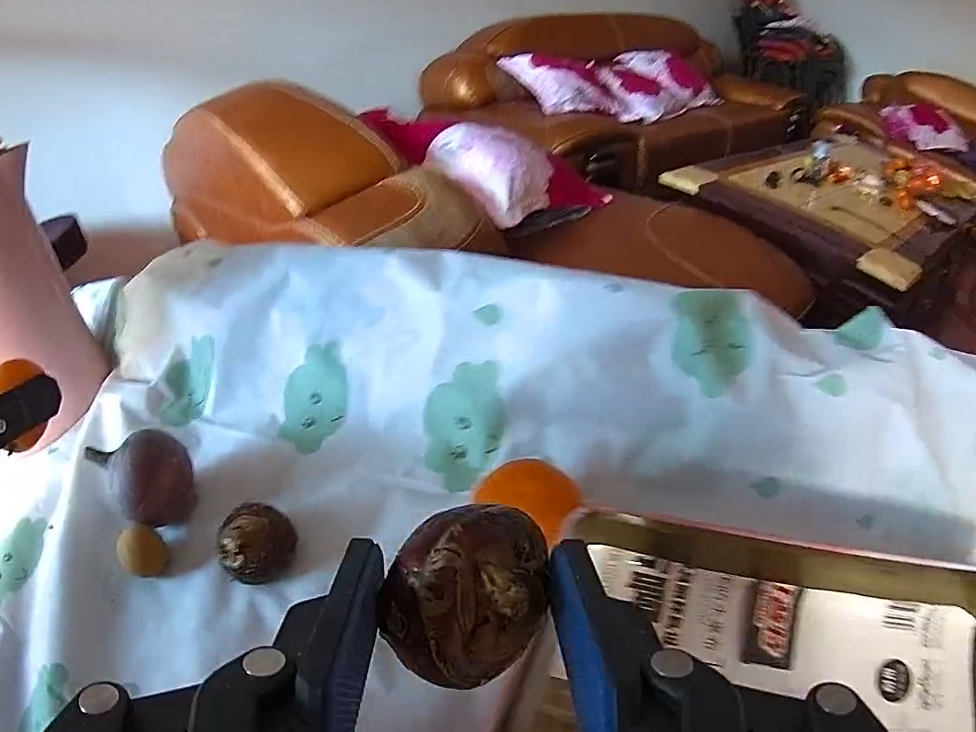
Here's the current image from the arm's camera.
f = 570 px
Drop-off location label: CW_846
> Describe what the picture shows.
A gripper holds a dark brown wrinkled round object above a white cloth with green cartoon shapes, with other round items and a metal tin nearby and brown leather sofas in the background.
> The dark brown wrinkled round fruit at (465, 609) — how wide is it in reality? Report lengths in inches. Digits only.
1.3
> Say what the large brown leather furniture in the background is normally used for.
Sitting and relaxing
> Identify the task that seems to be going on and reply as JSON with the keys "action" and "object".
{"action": "picking up or moving", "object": "dark brown wrinkled round fruit"}
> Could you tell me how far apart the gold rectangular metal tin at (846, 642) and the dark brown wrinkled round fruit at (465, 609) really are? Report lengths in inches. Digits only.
7.1
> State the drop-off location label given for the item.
The drop-off location label is CW_846.
